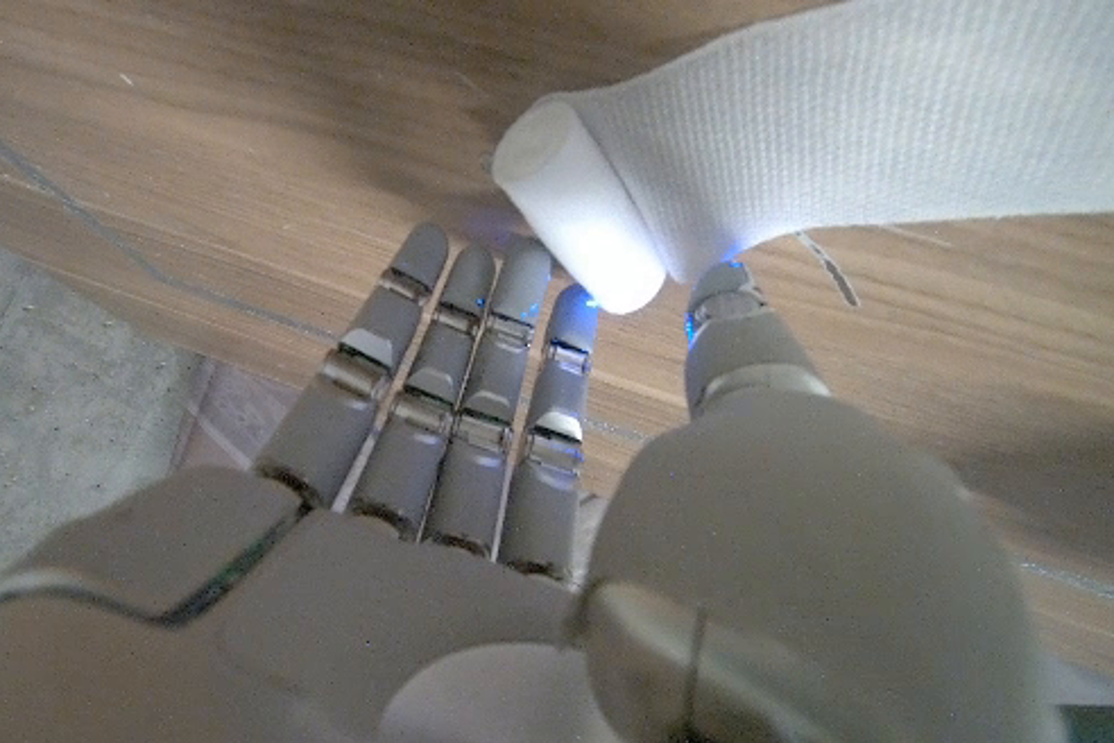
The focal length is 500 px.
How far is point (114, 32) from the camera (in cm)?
14.9
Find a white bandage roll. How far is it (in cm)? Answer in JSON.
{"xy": [553, 171], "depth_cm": 11.6}
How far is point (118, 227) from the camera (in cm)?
30.3
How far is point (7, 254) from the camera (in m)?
0.466
